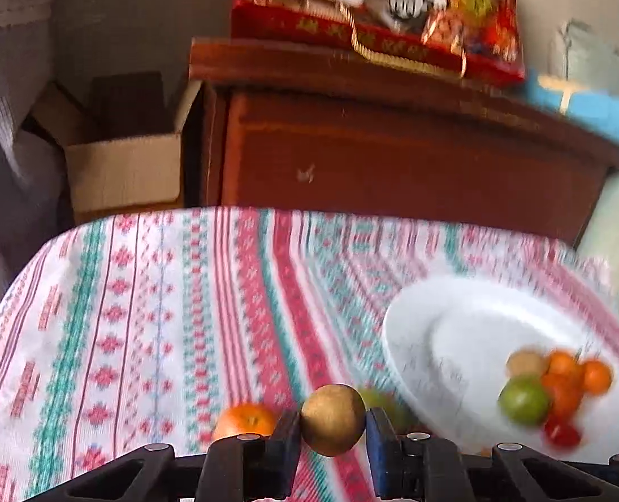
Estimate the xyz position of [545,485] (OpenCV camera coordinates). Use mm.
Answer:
(49, 47, 68)

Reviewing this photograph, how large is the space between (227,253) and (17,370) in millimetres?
179

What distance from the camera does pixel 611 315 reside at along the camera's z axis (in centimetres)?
35.5

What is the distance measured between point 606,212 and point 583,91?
18.4 cm

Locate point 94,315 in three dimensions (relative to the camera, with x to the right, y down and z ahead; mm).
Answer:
(-145, 38, 254)

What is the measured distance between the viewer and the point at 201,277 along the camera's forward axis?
1.010ft

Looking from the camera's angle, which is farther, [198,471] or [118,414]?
[118,414]

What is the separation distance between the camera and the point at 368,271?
0.341 meters

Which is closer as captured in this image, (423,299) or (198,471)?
(198,471)

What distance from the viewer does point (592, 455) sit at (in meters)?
0.193

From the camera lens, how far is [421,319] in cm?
28.8

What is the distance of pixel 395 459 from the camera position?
10.0 cm

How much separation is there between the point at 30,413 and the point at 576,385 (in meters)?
0.325

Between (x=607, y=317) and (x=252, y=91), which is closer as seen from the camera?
(x=252, y=91)

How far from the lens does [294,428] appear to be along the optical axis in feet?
0.417

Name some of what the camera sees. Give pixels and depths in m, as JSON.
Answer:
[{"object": "brown round fruit", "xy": [334, 420], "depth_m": 0.136}, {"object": "desk", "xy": [139, 323], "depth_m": 0.257}, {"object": "orange", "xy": [246, 420], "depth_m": 0.177}]

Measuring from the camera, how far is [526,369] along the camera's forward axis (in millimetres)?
239

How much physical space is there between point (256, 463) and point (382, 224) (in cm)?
28.8
